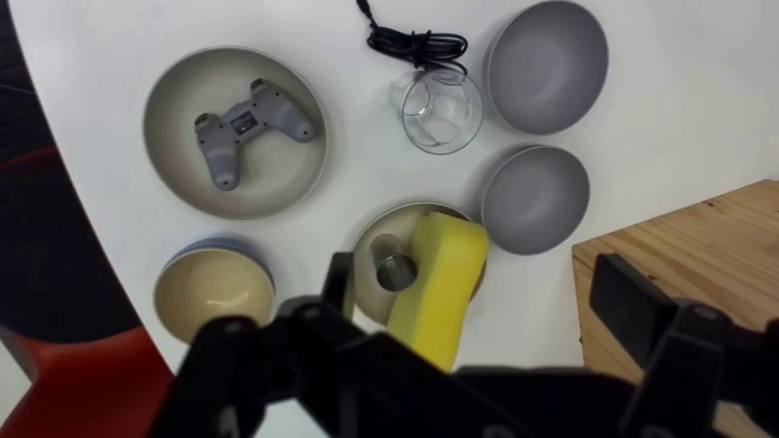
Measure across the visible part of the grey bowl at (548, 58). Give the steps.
Actual size ≈ 16.5 cm
Edge pixels: (506, 25), (589, 108)
Apparent size = √((589 − 506)² + (108 − 25)²) = 117 px
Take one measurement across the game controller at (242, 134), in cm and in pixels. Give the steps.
Actual size ≈ 13.0 cm
Edge pixels: (205, 158), (293, 104)
Apparent size = √((293 − 205)² + (158 − 104)²) = 103 px
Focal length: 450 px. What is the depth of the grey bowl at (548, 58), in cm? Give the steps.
Depth = focal length × actual size / apparent size = 450 × 16.5 / 117 = 63.5 cm
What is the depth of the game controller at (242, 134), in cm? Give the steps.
Depth = focal length × actual size / apparent size = 450 × 13.0 / 103 = 56.8 cm
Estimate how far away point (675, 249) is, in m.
0.686
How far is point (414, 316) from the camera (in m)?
0.601
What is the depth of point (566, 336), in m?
0.855
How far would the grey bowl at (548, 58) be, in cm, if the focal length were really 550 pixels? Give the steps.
Depth = focal length × actual size / apparent size = 550 × 16.5 / 117 = 77.6 cm
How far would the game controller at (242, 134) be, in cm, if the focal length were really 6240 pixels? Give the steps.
Depth = focal length × actual size / apparent size = 6240 × 13.0 / 103 = 787.6 cm
